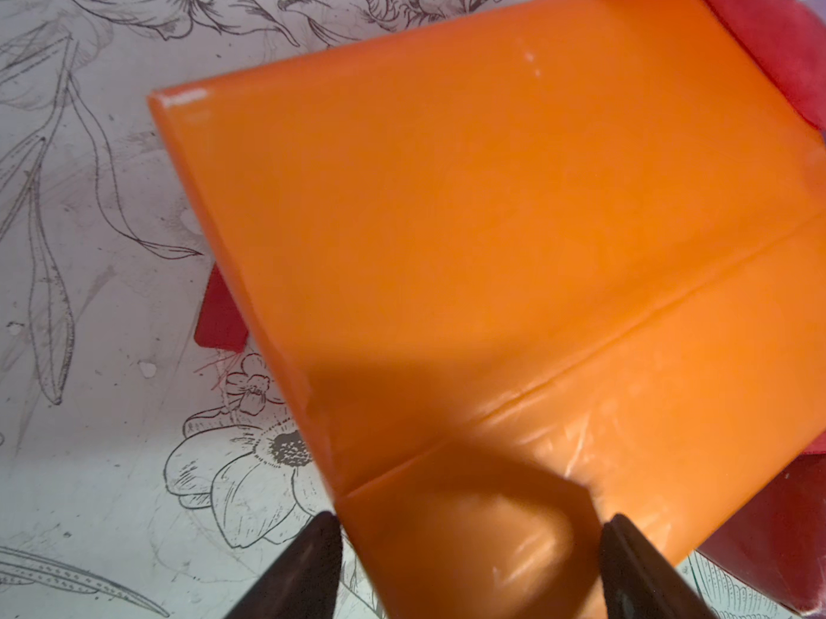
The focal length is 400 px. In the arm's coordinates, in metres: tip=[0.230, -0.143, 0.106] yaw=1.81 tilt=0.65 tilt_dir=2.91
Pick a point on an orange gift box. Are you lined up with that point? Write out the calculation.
Orange gift box: at (520, 207)
Going straight down, the gripper lands at: (472, 536)
Error right in the image ≈ 0.009 m
Error up in the image ≈ 0.073 m
Image right, in the arm's axes = (cos(yaw), sin(yaw)) = (cos(1.81), sin(1.81)) = (-0.237, 0.972)
Image up, in the arm's axes = (-sin(yaw), cos(yaw)) = (-0.972, -0.237)
Move = error right · image right + error up · image up = 0.009 · (-0.237, 0.972) + 0.073 · (-0.972, -0.237) = (-0.073, -0.009) m
Goal = tip + move = (0.230, -0.143) + (-0.073, -0.009) = (0.157, -0.152) m
Length of the move = √((-0.073)² + (-0.009)²) = 0.074 m
Lined up (within 0.02 m)? 0.074 ≥ 0.02, so no
